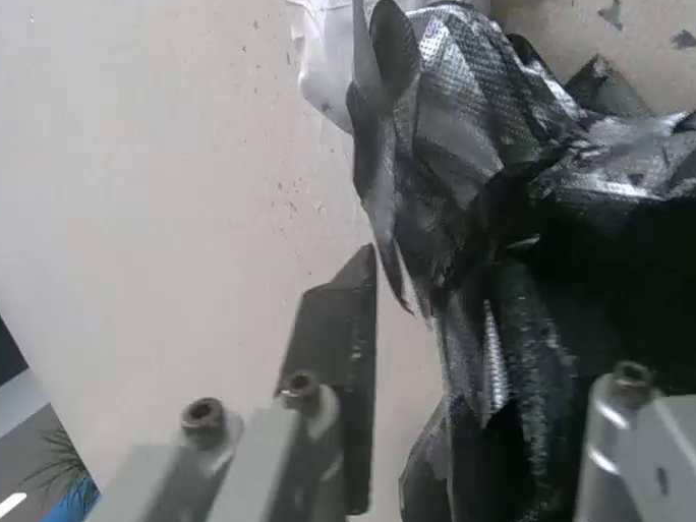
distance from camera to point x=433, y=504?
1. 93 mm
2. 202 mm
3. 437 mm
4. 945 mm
2
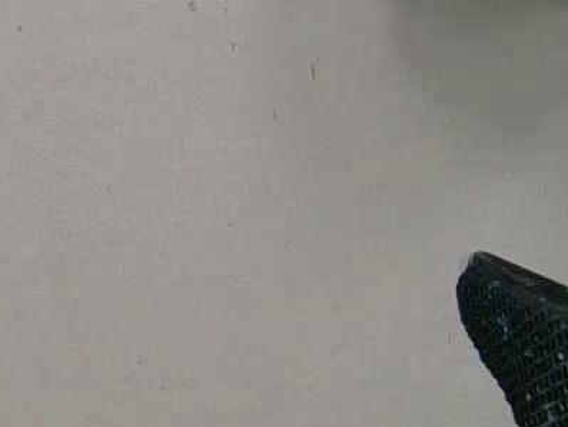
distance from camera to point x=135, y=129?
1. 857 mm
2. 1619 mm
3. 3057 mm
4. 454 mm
4
